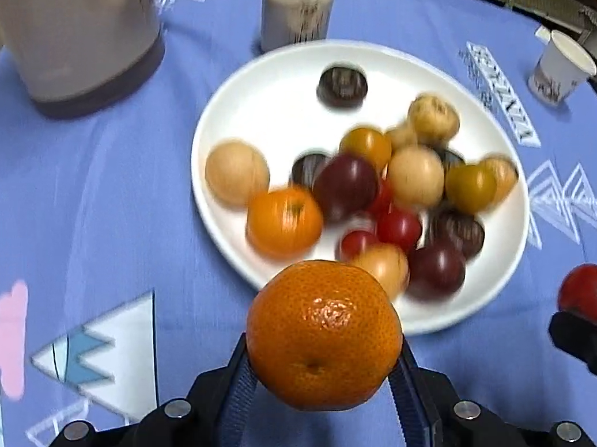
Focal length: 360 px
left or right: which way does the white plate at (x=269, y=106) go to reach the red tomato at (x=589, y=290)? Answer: right
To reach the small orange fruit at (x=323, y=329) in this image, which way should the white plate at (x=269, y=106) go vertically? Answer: down
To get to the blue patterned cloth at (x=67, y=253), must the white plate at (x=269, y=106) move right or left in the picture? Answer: left
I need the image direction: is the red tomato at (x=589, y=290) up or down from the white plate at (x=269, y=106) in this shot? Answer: down
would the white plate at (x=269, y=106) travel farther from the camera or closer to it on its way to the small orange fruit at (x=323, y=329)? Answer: closer
